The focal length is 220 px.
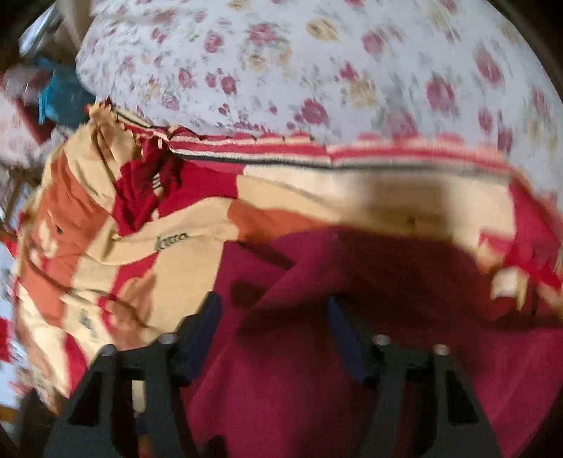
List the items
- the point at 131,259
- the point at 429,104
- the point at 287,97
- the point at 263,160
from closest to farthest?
the point at 429,104, the point at 287,97, the point at 263,160, the point at 131,259

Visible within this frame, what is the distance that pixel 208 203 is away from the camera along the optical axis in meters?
0.202

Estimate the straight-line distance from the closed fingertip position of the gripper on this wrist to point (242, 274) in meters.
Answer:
0.026

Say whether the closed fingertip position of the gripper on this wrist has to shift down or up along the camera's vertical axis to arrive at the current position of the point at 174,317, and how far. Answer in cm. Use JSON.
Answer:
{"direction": "down", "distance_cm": 2.9}

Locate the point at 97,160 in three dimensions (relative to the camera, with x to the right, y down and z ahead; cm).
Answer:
(-27.9, -12.8, 24.2)

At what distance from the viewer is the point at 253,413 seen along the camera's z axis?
8.7 centimetres

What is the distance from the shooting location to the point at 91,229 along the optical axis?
23.8cm

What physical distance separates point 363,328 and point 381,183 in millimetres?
119

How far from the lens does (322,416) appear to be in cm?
7.6

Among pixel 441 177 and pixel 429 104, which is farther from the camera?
pixel 441 177

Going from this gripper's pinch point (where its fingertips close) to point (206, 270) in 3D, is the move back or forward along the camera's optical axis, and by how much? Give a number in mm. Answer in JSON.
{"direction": "forward", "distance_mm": 47}

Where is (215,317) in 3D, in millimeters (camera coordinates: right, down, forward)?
(-28, 38, 100)

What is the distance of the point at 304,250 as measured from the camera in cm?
13.6

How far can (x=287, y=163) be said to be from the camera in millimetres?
188

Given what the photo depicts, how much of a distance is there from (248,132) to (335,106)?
0.097 metres

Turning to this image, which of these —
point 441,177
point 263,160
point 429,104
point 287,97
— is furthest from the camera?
point 263,160

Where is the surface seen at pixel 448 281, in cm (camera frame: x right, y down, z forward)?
(11.4, 2.6, 10.3)

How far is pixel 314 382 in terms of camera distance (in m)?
0.088

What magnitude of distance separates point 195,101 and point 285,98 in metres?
0.117

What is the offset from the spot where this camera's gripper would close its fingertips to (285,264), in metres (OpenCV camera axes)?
(0.008, -0.022, 0.007)

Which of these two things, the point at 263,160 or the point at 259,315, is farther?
the point at 263,160

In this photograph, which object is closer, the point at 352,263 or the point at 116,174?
the point at 352,263

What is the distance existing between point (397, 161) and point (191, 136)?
21.9 cm

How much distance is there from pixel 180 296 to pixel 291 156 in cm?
15.9

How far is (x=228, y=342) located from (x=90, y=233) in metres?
0.285

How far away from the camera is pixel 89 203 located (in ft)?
0.783

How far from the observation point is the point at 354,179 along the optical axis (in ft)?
0.527
